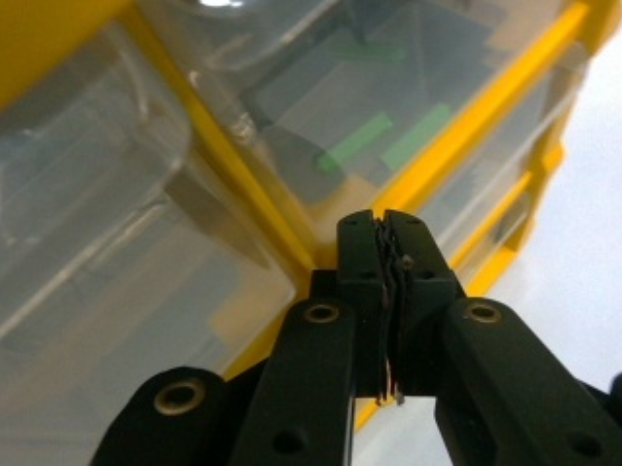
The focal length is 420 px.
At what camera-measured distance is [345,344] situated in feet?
0.218

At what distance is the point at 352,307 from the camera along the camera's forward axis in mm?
81

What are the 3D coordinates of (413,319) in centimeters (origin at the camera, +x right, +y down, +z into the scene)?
(2.0, 1.7, 8.0)

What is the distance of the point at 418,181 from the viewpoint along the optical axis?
0.126m

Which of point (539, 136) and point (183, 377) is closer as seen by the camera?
point (183, 377)

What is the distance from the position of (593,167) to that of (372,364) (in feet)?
1.084

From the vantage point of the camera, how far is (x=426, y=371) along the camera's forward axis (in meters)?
0.083

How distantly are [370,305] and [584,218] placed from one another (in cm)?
30.2

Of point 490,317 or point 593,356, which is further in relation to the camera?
point 593,356

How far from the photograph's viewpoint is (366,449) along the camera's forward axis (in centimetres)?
28.1

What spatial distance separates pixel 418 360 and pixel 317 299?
0.079ft

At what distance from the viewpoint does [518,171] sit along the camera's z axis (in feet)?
0.634

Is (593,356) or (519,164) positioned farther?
(593,356)

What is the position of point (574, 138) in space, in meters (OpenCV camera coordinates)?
(0.221, -0.079, 0.337)

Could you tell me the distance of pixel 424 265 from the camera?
8.4 cm

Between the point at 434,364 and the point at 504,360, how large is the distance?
0.071ft

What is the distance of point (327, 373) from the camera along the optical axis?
6.0cm
